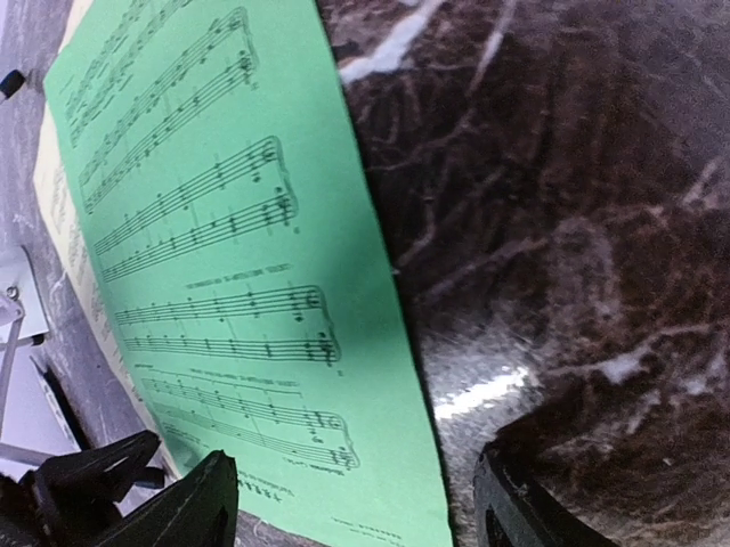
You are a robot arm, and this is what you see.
The real-world distance between pixel column 592, row 449 and pixel column 108, row 342 is approximately 28 centimeters.
The camera is separated from pixel column 108, row 342 by 23 centimeters.
From where the picture was taken, pixel column 183, row 184 is about 13 centimeters away.
